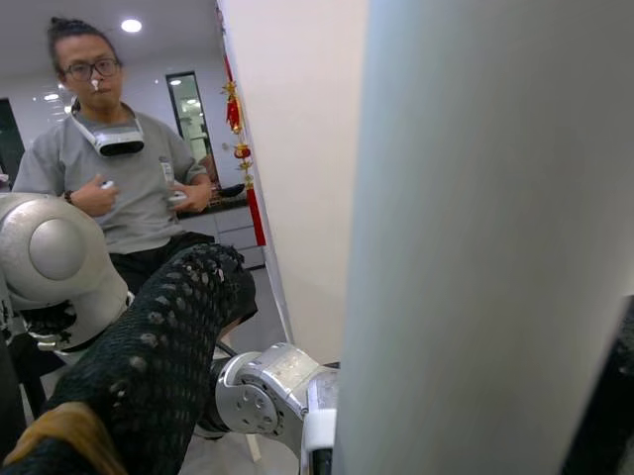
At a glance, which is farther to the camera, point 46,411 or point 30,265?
point 30,265

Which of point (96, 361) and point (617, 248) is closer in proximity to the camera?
point (617, 248)

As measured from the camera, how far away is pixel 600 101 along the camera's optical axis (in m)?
0.031

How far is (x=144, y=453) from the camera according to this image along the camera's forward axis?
0.064m

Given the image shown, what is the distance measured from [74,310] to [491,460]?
0.278 meters

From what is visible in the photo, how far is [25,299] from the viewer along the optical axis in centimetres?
23.4

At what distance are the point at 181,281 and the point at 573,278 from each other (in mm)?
67

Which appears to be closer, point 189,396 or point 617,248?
point 617,248

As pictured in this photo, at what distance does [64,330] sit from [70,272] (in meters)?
0.042

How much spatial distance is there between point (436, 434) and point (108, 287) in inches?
11.02

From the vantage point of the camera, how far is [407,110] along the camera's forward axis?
3.3 cm

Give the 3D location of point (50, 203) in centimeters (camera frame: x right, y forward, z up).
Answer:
(-16.2, 24.2, 1.5)

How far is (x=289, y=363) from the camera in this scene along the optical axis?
10.91 inches

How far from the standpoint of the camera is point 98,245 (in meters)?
0.262

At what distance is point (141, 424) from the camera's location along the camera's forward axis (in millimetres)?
63

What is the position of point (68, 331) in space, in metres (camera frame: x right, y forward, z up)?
(-0.160, 0.256, -0.066)

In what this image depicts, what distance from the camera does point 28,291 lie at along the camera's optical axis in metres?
0.231
